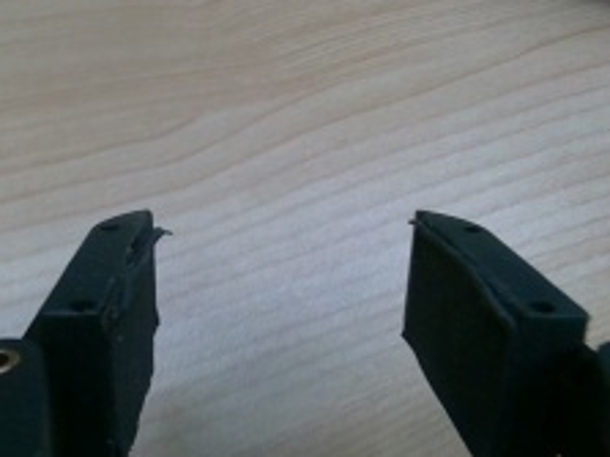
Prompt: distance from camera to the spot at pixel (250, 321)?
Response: Its depth is about 0.134 metres.

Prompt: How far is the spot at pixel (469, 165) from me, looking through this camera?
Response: Approximately 0.170 metres.

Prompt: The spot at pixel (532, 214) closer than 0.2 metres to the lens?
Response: Yes.

